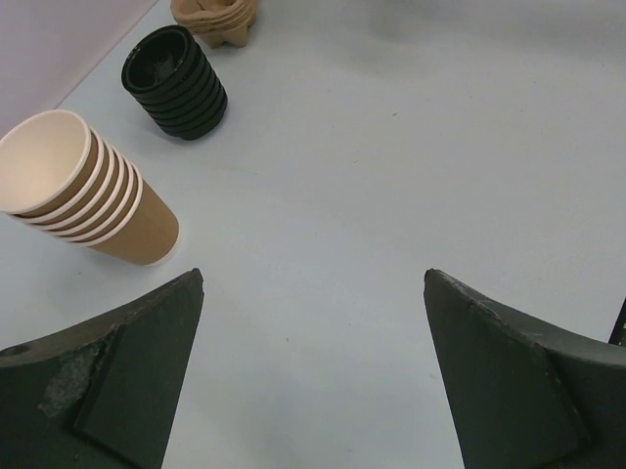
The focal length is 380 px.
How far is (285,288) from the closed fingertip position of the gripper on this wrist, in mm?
209

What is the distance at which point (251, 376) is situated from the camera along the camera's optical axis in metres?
0.327

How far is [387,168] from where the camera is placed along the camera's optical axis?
383mm

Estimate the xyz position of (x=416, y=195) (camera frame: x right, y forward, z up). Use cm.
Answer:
(9.5, 36.4, 4.0)

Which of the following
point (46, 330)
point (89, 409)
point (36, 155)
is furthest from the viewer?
point (46, 330)

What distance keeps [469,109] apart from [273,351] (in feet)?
1.010

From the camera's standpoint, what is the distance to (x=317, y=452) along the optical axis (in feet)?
0.961

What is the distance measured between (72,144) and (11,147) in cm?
4.6

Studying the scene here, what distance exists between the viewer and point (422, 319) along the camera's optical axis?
0.317 metres

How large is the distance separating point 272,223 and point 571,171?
0.924 ft

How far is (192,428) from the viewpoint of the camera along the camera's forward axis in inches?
12.60

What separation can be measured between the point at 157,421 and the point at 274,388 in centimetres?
22.4

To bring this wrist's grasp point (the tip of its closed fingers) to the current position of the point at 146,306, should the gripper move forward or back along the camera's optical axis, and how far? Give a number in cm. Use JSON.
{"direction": "back", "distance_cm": 4.3}

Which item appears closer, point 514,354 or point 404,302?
point 514,354

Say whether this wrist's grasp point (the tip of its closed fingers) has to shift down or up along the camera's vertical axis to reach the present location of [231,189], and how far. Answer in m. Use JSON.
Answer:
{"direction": "up", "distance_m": 0.070}

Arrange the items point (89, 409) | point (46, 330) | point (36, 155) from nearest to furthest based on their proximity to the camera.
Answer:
point (89, 409) → point (36, 155) → point (46, 330)

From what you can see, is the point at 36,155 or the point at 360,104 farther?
the point at 360,104

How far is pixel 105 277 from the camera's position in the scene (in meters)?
0.403

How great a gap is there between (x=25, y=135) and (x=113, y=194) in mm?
83

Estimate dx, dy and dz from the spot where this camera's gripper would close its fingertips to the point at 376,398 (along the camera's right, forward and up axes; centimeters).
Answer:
(4.9, 15.1, -10.9)

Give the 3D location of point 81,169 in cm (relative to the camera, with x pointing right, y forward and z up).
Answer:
(-16.3, 26.3, 4.7)

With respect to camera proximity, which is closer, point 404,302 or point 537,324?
point 537,324

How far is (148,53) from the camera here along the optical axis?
1.354 ft

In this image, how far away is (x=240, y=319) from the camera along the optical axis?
1.151ft

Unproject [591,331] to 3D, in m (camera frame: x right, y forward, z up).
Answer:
(0.208, 0.287, -0.071)

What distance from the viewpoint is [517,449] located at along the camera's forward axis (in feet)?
0.273

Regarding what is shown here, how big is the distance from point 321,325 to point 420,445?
11.8 cm
